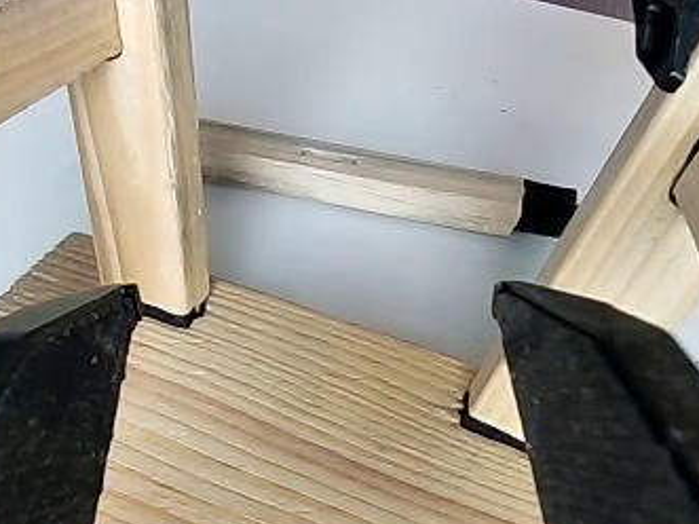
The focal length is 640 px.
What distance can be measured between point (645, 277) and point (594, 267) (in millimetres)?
13

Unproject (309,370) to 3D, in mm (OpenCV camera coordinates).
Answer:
(-14, 38, 225)

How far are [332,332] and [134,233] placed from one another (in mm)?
81

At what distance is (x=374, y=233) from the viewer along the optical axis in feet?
1.078

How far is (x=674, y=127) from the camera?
161mm

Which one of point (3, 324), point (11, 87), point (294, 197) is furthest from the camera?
point (294, 197)

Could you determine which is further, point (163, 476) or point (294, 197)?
point (294, 197)

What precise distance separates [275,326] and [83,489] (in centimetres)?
16.0

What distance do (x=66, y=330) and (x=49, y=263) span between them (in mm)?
188

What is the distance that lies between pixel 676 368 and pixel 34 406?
6.8 centimetres

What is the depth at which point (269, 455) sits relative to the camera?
0.196 metres

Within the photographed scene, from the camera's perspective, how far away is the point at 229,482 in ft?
0.611

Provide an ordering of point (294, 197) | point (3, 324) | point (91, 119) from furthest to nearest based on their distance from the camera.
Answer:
1. point (294, 197)
2. point (91, 119)
3. point (3, 324)

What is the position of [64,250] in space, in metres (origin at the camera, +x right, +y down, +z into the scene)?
(-0.116, -0.005, 0.250)

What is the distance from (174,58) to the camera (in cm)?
19.1

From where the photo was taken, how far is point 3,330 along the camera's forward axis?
7.1 centimetres

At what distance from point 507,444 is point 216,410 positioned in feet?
0.320

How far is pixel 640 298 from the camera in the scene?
0.190 metres

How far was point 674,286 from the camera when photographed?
185 millimetres

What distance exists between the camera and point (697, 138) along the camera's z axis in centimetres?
16.1

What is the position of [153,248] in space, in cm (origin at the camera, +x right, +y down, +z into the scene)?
(-7.0, -0.5, 22.2)

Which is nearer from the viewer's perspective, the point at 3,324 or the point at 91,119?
the point at 3,324

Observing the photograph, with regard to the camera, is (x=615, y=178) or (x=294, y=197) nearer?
(x=615, y=178)
